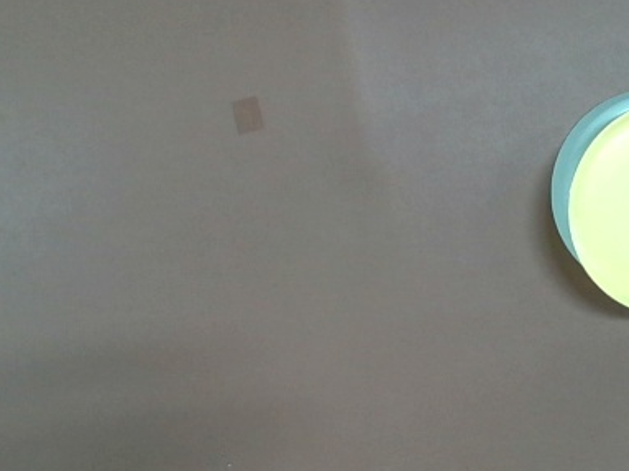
Point (33, 292): less than 100 cm from camera? Yes or no?
yes
Tell me the distance from the viewpoint to point (399, 248). I need it in centimetres. Tell me briefly.
About 56.9 cm.
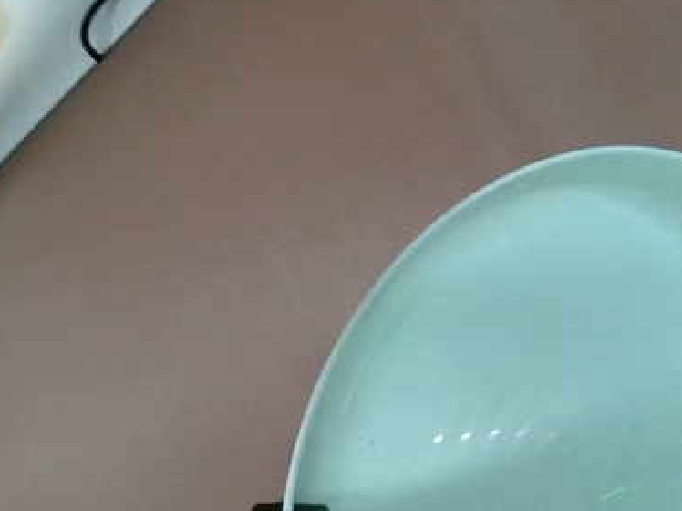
Point (387, 181): less than 90 cm from camera? Yes or no?
yes
Tell me the distance from the viewpoint to point (363, 462). I need it in centimetres. Tell me briefly.
About 15.6 cm.
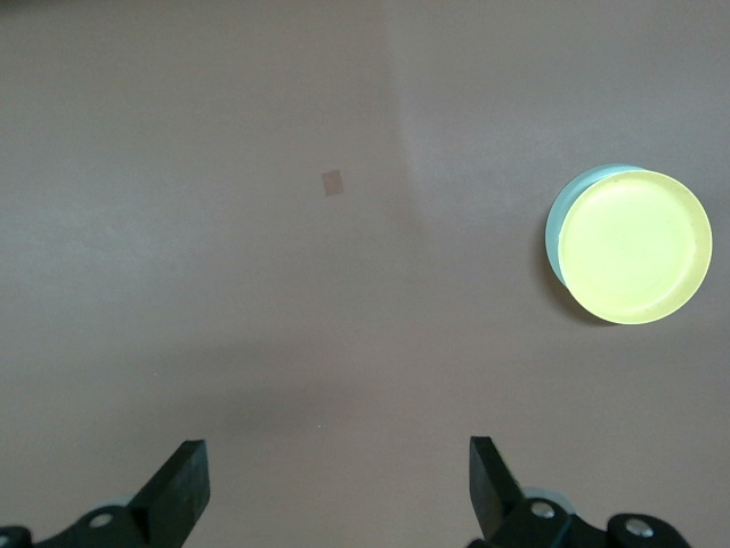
Point (511, 130): less than 100 cm from camera? Yes or no?
yes
Tell me the distance from the viewpoint to point (241, 254). I need it in centimetres. Tell me briefly.
About 56.9 cm.
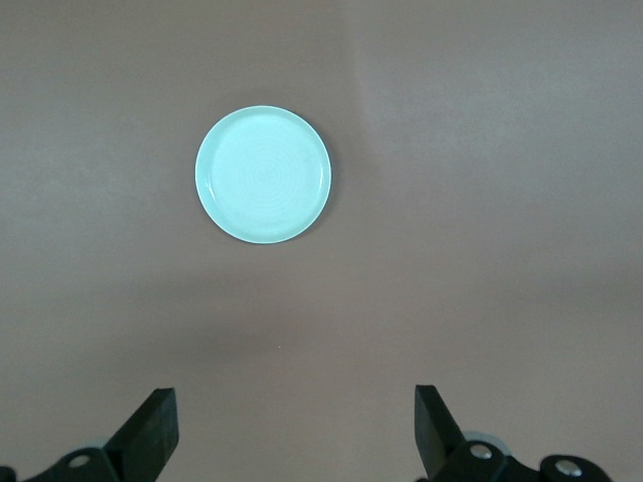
Point (315, 380): less than 30 cm from camera? Yes or no?
no
Tell me the distance from the viewpoint to point (63, 445). I need it in centimetres. Tell me briefly.
About 61.8 cm.
